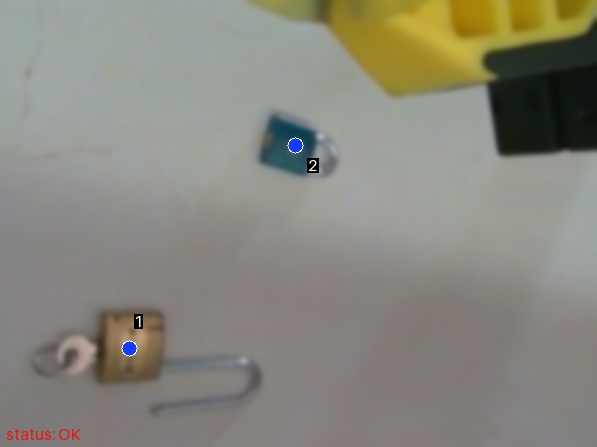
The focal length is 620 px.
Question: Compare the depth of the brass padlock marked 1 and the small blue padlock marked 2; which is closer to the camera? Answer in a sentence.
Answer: The brass padlock is closer to the camera.

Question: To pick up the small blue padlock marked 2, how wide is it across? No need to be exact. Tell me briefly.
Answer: Somewhere near 25 mm.

